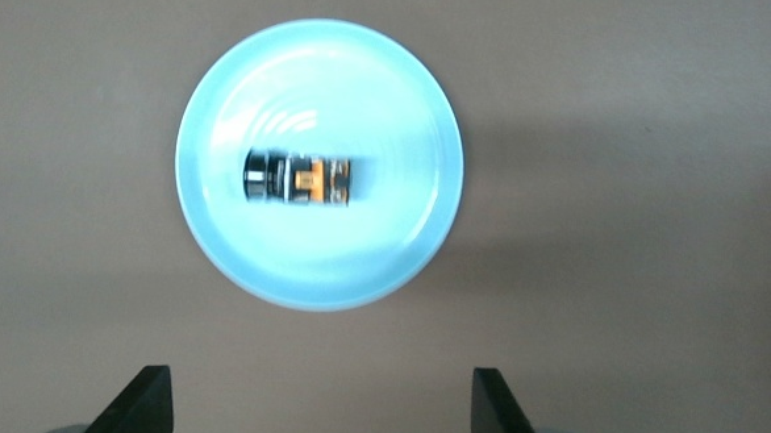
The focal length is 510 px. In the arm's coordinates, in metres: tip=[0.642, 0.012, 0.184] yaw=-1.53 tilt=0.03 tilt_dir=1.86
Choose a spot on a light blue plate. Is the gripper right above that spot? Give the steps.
Light blue plate: at (324, 277)
Going straight down, the gripper lands at: (347, 268)
Offset right in the image ~ -0.015 m
Offset up in the image ~ -0.005 m
Image right, in the arm's axes = (cos(yaw), sin(yaw)) = (cos(-1.53), sin(-1.53)) = (0.041, -0.999)
Image up, in the arm's axes = (-sin(yaw), cos(yaw)) = (0.999, 0.041)
Move = offset right * image right + offset up * image up = -0.015 * (0.041, -0.999) + (-0.005) * (0.999, 0.041) = (-0.006, 0.015) m
New position = tip + move = (0.642, 0.012) + (-0.006, 0.015) = (0.636, 0.027) m
Distance to move = sqrt((-0.006)**2 + 0.015**2) = 0.016 m
Lined up (within 0.02 m)? 0.016 < 0.02, so yes
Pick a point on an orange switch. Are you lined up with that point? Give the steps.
Orange switch: at (304, 178)
Going straight down, the gripper lands at: (347, 268)
Offset right in the image ~ -0.022 m
Offset up in the image ~ 0.064 m
Image right, in the arm's axes = (cos(yaw), sin(yaw)) = (cos(-1.53), sin(-1.53)) = (0.041, -0.999)
Image up, in the arm's axes = (-sin(yaw), cos(yaw)) = (0.999, 0.041)
Move = offset right * image right + offset up * image up = -0.022 * (0.041, -0.999) + 0.064 * (0.999, 0.041) = (0.063, 0.025) m
New position = tip + move = (0.642, 0.012) + (0.063, 0.025) = (0.705, 0.037) m
Distance to move = sqrt(0.063**2 + 0.025**2) = 0.068 m
Lined up (within 0.02 m)? 0.068 >= 0.02, so no
